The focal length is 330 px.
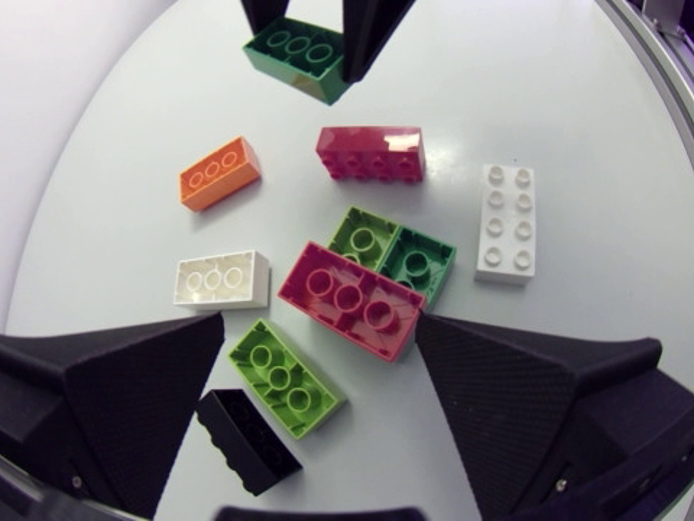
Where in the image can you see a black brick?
(243, 437)

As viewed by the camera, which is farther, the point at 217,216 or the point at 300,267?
the point at 217,216

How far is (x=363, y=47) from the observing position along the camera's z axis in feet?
0.375

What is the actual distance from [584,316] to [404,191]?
134mm

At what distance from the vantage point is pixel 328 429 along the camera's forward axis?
0.547ft

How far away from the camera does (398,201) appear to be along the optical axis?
19.9cm

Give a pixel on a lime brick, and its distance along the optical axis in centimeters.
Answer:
(285,378), 16.9 centimeters

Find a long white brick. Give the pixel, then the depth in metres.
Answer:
(506, 222), 0.157 metres

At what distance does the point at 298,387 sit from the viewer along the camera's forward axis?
0.532 ft

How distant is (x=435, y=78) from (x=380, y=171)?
0.103 metres

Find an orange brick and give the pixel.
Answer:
(219, 172)

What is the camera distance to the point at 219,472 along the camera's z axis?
6.75 inches

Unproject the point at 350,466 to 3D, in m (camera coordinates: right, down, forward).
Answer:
(0.004, 0.114, 0.156)

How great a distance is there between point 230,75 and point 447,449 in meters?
0.382

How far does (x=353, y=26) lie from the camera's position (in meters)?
0.108

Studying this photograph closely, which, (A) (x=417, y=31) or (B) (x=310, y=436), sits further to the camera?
(A) (x=417, y=31)

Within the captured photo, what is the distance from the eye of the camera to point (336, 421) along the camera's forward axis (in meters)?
0.167

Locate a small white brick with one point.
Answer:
(220,280)

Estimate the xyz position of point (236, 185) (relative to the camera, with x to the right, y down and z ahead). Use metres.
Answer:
(-0.082, -0.055, 0.231)

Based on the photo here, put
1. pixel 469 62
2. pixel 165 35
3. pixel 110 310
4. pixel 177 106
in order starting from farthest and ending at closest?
1. pixel 165 35
2. pixel 177 106
3. pixel 110 310
4. pixel 469 62

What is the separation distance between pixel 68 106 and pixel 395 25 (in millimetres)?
686

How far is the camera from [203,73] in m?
0.324
